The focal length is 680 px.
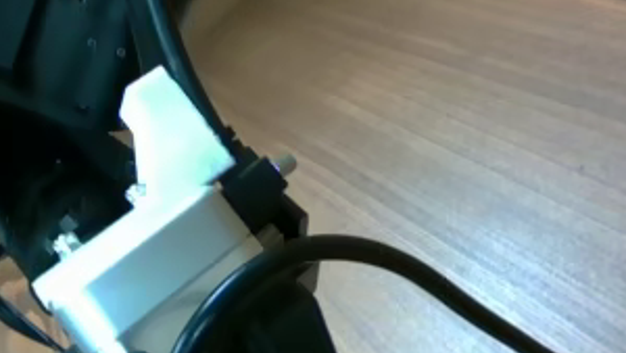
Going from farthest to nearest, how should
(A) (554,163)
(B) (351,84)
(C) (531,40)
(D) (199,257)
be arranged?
(B) (351,84)
(C) (531,40)
(A) (554,163)
(D) (199,257)

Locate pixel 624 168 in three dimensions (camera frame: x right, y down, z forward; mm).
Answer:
(200, -7, 496)

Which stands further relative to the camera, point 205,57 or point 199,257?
point 205,57

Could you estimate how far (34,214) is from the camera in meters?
0.214

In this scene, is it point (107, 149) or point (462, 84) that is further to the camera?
point (462, 84)

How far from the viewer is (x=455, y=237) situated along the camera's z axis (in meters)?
0.529

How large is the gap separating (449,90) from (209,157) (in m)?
0.506

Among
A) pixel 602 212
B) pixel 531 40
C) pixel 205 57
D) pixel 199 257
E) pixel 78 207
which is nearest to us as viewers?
pixel 199 257

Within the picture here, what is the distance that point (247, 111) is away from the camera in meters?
0.777

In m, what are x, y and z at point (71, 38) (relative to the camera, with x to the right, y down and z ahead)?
(-0.076, -0.044, 0.203)

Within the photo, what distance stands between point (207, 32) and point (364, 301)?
546 millimetres

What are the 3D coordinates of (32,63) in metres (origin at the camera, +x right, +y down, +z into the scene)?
(-0.091, -0.037, 0.206)

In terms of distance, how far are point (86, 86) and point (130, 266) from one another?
99 millimetres

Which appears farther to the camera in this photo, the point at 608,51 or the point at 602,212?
the point at 608,51

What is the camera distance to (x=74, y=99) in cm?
21.0

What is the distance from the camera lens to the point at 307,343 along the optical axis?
182mm

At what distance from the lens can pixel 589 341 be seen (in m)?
0.439

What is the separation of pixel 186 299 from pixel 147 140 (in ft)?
0.122

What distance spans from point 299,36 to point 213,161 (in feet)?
2.265

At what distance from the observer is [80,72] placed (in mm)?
207

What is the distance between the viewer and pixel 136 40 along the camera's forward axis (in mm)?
203

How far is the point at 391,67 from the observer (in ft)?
2.255

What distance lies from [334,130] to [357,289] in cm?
18.6
